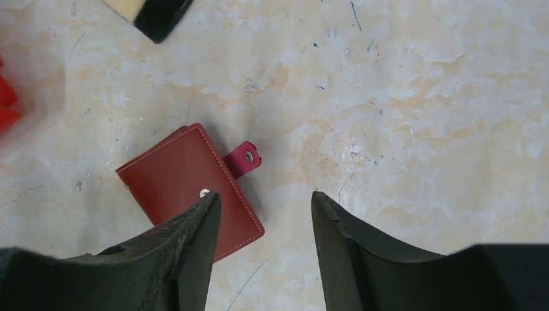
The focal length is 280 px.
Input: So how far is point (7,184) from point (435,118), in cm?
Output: Roughly 37.2 cm.
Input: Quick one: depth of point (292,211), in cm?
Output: Maybe 24.3 cm.
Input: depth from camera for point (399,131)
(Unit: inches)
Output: Around 9.2 in.
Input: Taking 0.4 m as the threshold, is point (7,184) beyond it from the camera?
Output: no
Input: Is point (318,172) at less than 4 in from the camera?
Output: no
